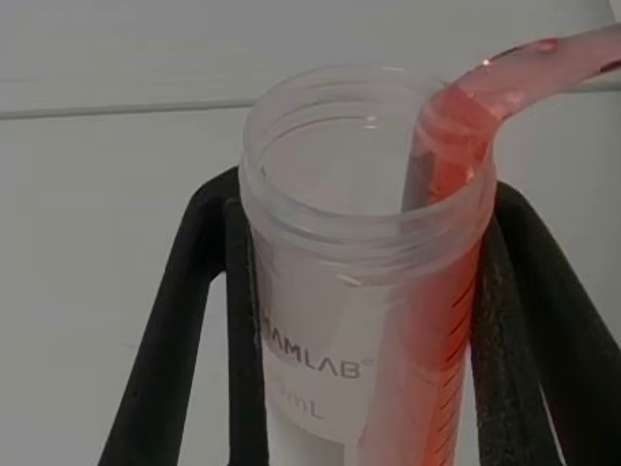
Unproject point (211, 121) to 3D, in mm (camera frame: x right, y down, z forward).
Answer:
(-46, -52, 409)

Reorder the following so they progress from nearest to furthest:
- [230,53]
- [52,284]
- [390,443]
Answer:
1. [390,443]
2. [52,284]
3. [230,53]

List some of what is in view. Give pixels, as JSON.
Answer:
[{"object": "clear test tube", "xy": [364, 323]}]

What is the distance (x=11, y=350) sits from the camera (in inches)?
14.04

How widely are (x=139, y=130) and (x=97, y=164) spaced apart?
26 mm

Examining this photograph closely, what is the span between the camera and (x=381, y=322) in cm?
11.4

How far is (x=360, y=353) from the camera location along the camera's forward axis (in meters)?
0.118

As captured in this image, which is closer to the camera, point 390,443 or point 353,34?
point 390,443

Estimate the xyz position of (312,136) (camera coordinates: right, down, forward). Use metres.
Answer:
(0.000, -0.014, 0.133)

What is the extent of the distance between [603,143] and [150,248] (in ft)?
0.722

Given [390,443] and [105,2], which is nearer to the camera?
[390,443]

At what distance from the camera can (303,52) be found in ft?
1.410

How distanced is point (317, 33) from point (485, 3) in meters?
0.089

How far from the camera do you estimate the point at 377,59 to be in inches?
17.00

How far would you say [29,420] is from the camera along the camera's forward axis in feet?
1.128

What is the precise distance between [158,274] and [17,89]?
0.389 ft

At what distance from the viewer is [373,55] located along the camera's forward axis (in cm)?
43.3

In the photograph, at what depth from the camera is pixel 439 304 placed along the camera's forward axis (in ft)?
0.378
